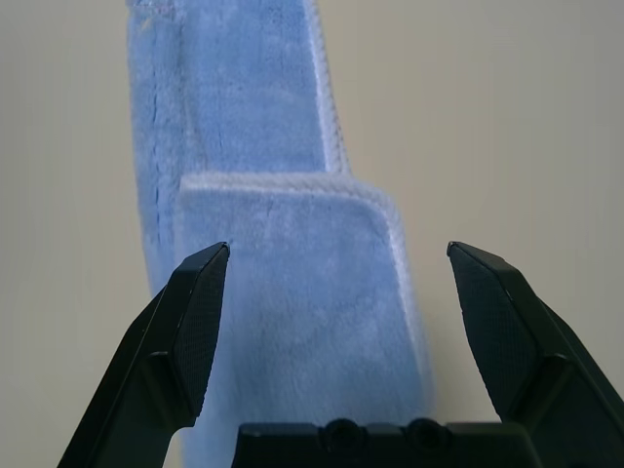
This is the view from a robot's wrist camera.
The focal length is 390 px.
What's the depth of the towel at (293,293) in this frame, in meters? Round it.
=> Somewhere near 0.20 meters.
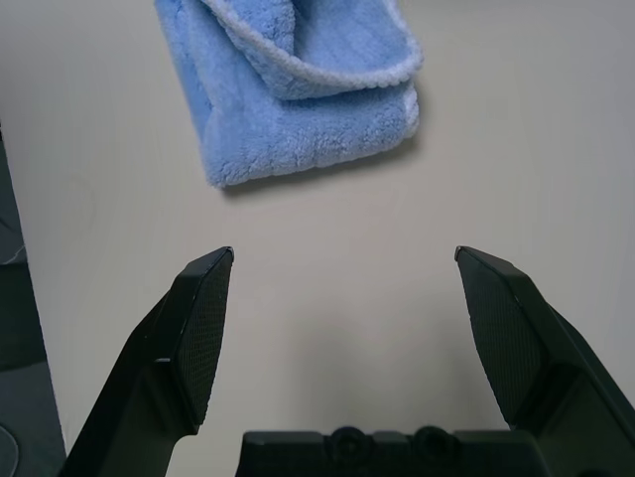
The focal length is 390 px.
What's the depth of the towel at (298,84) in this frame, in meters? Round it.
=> Somewhere near 0.20 meters.
